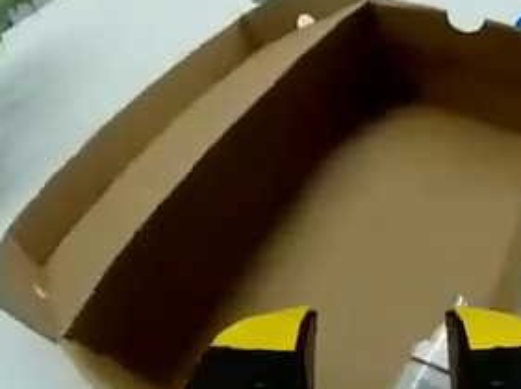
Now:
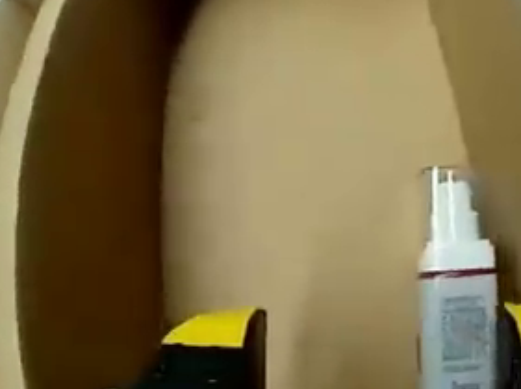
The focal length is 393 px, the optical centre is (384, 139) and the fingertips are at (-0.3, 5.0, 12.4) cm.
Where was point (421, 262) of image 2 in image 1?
[415, 350]
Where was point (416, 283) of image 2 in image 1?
[407, 363]
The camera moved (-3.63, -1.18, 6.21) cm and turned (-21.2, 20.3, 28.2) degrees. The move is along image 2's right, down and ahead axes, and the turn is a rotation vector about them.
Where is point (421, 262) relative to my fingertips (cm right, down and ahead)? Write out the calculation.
Same point in image 1: (415, 350)
Lens distortion: too large to triangulate
Estimated depth ≈ 13.8 cm
Right of the camera ≈ 1.4 cm
Down from the camera ≈ 4.5 cm
Offset = (right, down, depth) - fingertips = (1.4, 4.5, 13.8) - (-0.3, 5.0, 12.4) = (1.7, -0.5, 1.4) cm
Between the fingers? maybe
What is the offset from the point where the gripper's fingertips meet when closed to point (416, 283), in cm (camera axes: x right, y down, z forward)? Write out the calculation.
Same point in image 1: (407, 363)
Lens distortion: too large to triangulate
Estimated depth ≈ 15.6 cm
Right of the camera ≈ 1.3 cm
Down from the camera ≈ 6.0 cm
Offset = (right, down, depth) - fingertips = (1.3, 6.0, 15.6) - (-0.3, 5.0, 12.4) = (1.6, 1.0, 3.2) cm
Between the fingers? no
